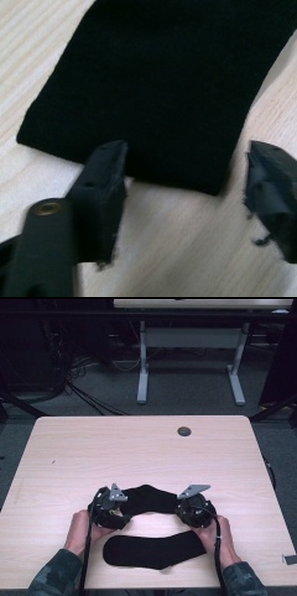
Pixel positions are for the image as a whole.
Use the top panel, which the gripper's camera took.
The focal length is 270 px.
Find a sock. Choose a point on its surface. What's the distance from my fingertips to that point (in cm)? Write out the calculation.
Where the fingertips would meet: at (186, 166), depth ~ 11.4 cm
Sock: at (161, 81), depth ~ 11.0 cm
Forward = object depth - fingertip depth = 11.0 - 11.4 = -0.4 cm
Right of the fingertips ~ -1.0 cm
Down from the fingertips ~ -3.5 cm
Total distance = sqrt(forward**2 + right**2 + down**2) = sqrt((-0.4)**2 + (-1.0)**2 + (-3.5)**2) = 3.7 cm
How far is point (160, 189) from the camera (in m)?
0.113
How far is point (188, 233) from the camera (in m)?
0.107
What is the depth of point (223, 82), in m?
0.124
